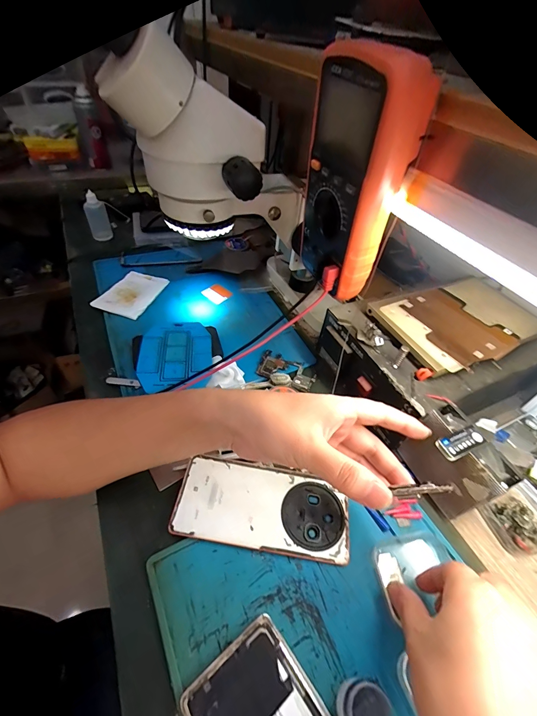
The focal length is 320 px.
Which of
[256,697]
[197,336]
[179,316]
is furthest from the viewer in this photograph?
[179,316]

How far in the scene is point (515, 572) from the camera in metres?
0.291

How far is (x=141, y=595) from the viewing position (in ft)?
0.824

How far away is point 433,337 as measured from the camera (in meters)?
0.336

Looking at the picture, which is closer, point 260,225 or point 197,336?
point 197,336

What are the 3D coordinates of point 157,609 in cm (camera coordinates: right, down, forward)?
(-8.6, 19.5, 24.6)

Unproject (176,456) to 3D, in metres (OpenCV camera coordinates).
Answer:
(-0.079, 0.084, 0.270)

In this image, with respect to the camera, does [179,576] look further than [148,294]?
No

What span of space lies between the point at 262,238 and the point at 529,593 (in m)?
0.639

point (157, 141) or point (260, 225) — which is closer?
point (157, 141)

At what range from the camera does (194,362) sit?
15.63 inches

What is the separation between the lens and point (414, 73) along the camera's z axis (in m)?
0.185

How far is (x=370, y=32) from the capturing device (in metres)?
0.286

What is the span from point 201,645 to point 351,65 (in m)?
0.416

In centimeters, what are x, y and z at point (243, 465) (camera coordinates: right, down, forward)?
(-2.5, 11.0, 32.4)

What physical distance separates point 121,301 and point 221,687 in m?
0.455

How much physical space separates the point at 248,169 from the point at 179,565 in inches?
13.81

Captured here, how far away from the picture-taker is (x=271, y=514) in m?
0.295

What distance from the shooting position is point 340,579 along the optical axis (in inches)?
10.61

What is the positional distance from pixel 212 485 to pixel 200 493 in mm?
14

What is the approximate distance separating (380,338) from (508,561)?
0.788 feet

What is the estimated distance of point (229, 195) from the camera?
1.095 feet

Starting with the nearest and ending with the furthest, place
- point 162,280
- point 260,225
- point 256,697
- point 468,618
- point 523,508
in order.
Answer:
point 468,618, point 256,697, point 523,508, point 162,280, point 260,225
